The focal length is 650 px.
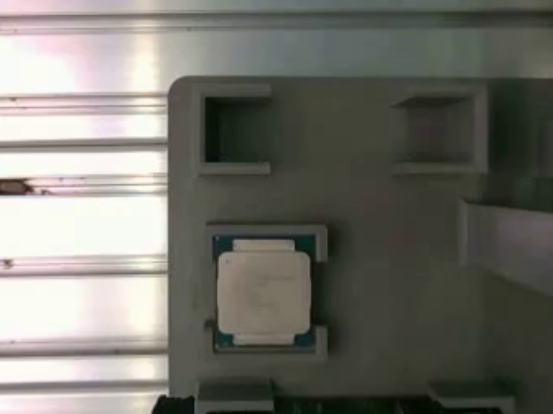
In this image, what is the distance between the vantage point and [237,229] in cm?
30.2

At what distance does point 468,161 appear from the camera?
28.6cm

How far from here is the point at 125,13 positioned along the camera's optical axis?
12.25 inches

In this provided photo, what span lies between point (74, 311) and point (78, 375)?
32 mm

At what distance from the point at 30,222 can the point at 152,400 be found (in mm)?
106

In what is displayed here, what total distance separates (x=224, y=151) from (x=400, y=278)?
10.5 cm

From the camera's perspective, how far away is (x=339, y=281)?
0.318m

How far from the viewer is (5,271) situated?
317mm

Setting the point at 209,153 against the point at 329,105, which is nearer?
the point at 209,153

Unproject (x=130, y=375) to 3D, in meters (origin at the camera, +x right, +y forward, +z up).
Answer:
(-0.072, 0.323, -0.083)

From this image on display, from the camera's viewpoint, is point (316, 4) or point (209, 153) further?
point (316, 4)

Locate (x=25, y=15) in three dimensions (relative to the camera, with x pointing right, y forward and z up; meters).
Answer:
(-0.123, 0.309, 0.094)

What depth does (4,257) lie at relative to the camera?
1.035 ft

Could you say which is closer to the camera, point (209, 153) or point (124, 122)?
point (209, 153)

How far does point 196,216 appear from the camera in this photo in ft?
1.025

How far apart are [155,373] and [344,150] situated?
5.65 inches

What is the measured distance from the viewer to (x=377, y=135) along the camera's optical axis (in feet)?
1.032

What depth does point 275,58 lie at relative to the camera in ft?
1.036

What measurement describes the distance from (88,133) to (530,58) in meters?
0.222

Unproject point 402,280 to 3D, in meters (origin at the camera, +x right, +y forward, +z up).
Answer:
(0.061, 0.320, -0.035)

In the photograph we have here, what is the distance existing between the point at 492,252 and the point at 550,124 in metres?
0.069
